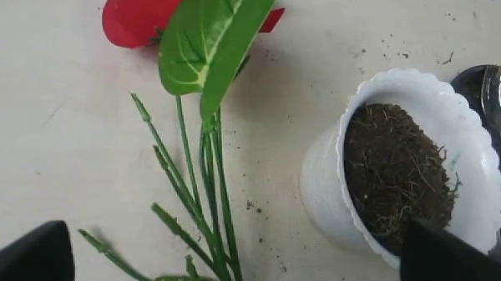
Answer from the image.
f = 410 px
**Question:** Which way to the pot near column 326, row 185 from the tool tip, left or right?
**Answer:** right

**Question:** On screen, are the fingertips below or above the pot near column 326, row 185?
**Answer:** below

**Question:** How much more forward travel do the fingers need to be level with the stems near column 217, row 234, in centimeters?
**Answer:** approx. 12.3 centimeters

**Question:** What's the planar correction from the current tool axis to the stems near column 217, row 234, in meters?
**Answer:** left 0.011 meters, down 0.075 meters

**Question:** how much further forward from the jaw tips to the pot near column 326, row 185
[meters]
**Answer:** approx. 0.119 meters

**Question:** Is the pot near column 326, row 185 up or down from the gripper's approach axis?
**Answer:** down

